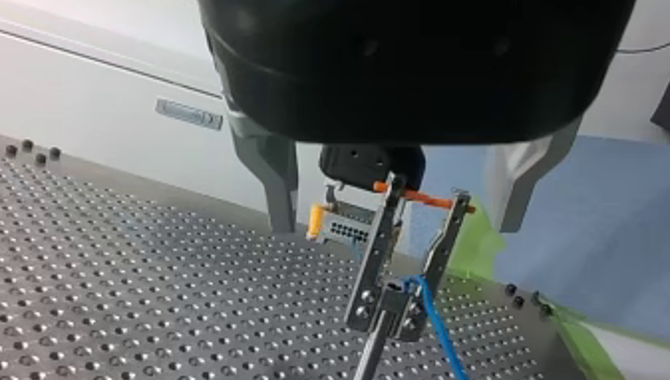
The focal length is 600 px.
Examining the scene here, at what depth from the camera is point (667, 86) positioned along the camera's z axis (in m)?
1.211

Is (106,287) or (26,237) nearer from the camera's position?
(106,287)

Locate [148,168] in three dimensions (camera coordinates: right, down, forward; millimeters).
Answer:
(-342, -40, 1116)

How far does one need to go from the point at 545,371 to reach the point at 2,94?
1.027 m

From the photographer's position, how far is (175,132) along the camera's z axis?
43.06 inches

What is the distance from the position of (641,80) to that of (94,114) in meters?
1.059

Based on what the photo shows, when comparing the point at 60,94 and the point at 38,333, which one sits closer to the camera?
the point at 38,333

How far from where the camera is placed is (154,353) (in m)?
0.359

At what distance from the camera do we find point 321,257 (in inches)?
22.57

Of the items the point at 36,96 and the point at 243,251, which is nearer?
the point at 243,251

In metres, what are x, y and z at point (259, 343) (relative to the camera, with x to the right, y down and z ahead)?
(-0.050, 0.102, 0.401)

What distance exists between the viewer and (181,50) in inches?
50.86

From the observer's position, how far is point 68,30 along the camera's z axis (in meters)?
1.163

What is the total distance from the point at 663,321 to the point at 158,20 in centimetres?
107.7

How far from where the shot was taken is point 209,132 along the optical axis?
1089 millimetres

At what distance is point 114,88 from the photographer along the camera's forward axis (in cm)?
108.0

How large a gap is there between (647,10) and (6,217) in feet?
3.865
